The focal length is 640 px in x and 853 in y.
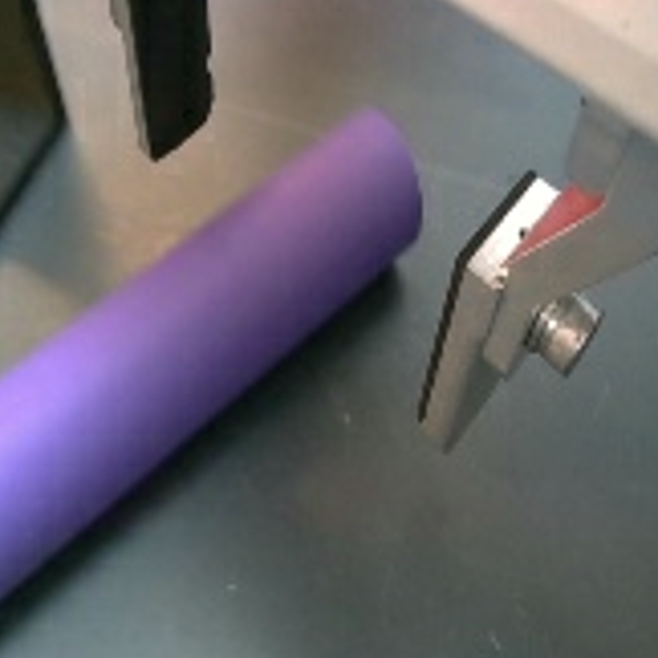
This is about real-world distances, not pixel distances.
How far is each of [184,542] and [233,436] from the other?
0.079 feet

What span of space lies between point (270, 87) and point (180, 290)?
0.102m

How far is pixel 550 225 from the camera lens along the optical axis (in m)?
0.107

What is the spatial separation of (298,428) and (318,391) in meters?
0.010

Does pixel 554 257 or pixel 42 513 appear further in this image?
pixel 42 513

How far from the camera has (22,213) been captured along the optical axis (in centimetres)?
19.5

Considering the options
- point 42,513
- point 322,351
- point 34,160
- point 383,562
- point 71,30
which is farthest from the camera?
point 71,30

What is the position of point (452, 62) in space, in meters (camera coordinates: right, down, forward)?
(0.044, -0.071, 0.234)

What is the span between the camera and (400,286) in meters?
0.186

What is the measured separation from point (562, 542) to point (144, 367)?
0.101 meters

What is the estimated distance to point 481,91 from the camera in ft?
0.743

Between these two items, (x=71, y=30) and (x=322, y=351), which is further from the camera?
(x=71, y=30)

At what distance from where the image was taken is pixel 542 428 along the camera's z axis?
166mm

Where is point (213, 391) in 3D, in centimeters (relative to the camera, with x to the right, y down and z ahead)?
(-2.7, 1.1, 14.6)

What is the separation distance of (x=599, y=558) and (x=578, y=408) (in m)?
0.031

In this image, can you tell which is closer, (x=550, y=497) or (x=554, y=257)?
(x=554, y=257)

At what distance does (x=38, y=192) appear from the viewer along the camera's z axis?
199 millimetres

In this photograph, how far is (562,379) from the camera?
173 millimetres

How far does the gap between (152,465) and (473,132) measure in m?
0.135

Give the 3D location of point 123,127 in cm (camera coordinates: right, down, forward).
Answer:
(-7.1, -5.2, 21.5)

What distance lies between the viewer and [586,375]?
0.173 metres

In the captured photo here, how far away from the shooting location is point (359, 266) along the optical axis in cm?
16.3

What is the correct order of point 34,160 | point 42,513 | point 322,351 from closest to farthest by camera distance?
point 42,513 < point 322,351 < point 34,160
